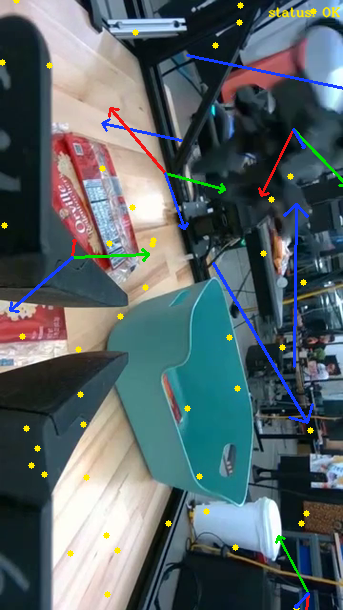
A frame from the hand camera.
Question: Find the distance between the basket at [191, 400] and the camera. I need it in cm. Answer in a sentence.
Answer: The range from the camera to the basket at [191, 400] is 55.3 centimeters.

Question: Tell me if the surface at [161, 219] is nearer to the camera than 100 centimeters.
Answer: yes

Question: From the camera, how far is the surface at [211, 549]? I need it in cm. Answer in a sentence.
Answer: Measured from the camera, the surface at [211, 549] is 220.9 centimeters away.

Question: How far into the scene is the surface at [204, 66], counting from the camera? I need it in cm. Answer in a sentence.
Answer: In camera coordinates, the surface at [204, 66] has a depth of 62.5 centimeters.

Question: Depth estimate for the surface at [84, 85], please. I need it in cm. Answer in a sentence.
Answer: From where the picture was taken, the surface at [84, 85] is about 42.6 centimeters away.

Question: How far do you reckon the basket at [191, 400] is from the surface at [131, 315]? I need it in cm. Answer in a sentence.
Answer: Going straight from the basket at [191, 400] to the surface at [131, 315] covers 23.3 centimeters.

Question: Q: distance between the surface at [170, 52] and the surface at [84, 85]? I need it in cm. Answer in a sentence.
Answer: The segment joining the surface at [170, 52] and the surface at [84, 85] has a length of 29.3 centimeters.

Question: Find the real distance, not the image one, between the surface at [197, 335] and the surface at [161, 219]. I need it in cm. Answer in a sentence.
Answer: The straight-line distance between the surface at [197, 335] and the surface at [161, 219] is 24.5 centimeters.

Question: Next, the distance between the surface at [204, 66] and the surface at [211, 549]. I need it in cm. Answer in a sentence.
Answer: The segment joining the surface at [204, 66] and the surface at [211, 549] has a length of 278.0 centimeters.

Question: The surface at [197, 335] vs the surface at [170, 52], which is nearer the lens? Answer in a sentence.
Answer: In the comparison between the surface at [197, 335] and the surface at [170, 52], the closer to the camera is the surface at [197, 335].

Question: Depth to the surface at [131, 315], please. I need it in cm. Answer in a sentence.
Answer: The surface at [131, 315] appears at a camera distance of 40.7 centimeters.

